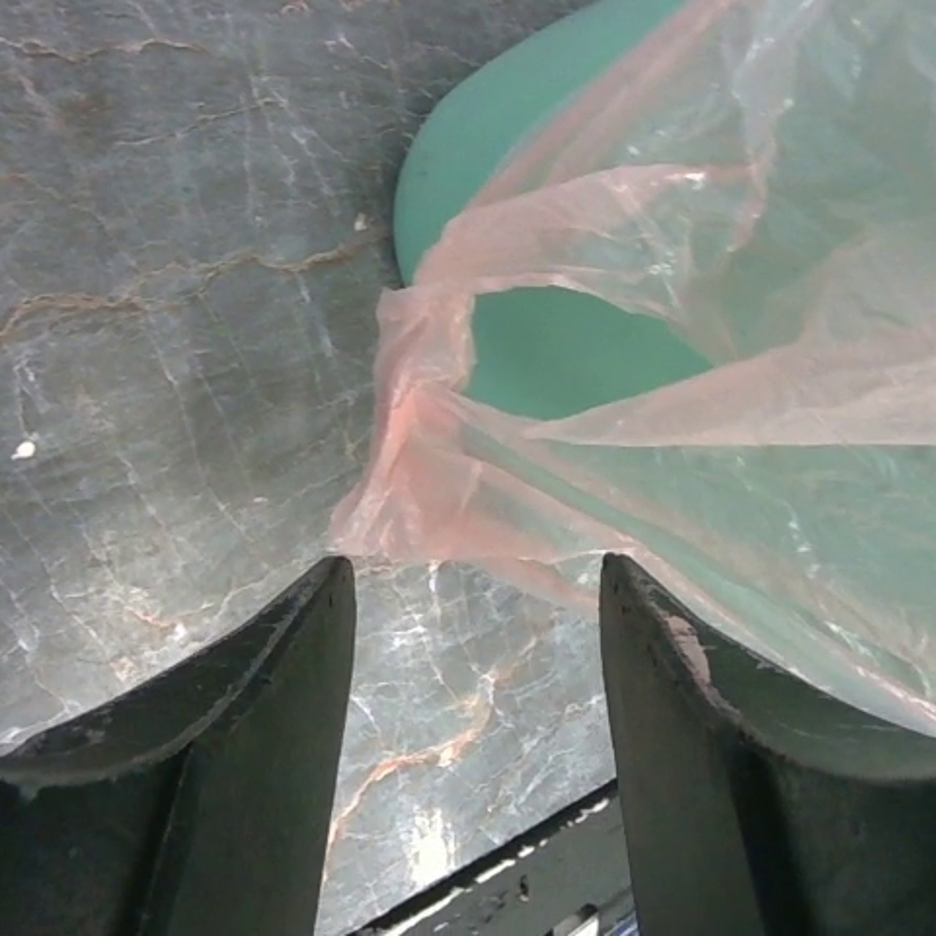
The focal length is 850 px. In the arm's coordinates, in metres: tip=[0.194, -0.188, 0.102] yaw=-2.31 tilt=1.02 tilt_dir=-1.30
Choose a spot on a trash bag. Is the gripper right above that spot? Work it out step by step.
Trash bag: pixel (743, 186)
Going straight down, the gripper lands at: (238, 522)
Gap right in the image ≈ 0.018 m
Gap up in the image ≈ 0.062 m
Image right, in the arm's axes = (cos(yaw), sin(yaw)) = (cos(-2.31), sin(-2.31)) = (-0.674, -0.739)
Image up, in the arm's axes = (-sin(yaw), cos(yaw)) = (0.739, -0.674)
Move = gap right * image right + gap up * image up = 0.018 * (-0.674, -0.739) + 0.062 * (0.739, -0.674) = (0.034, -0.055) m
Target = tip + move = (0.194, -0.188) + (0.034, -0.055) = (0.228, -0.243) m
Distance to move = sqrt(0.034^2 + (-0.055)^2) = 0.065 m
Lined up (within 0.02 m)? 0.065 >= 0.02, so no
